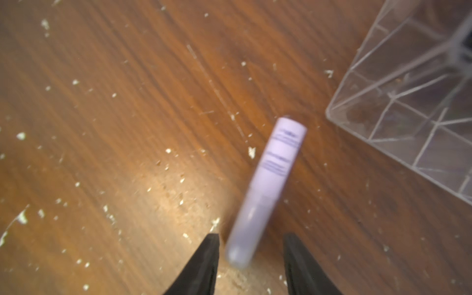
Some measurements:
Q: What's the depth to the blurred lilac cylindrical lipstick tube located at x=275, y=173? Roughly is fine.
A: 10 cm
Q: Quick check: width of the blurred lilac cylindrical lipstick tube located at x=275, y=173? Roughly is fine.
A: 2 cm
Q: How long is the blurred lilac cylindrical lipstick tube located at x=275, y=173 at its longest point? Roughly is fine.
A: 10 cm
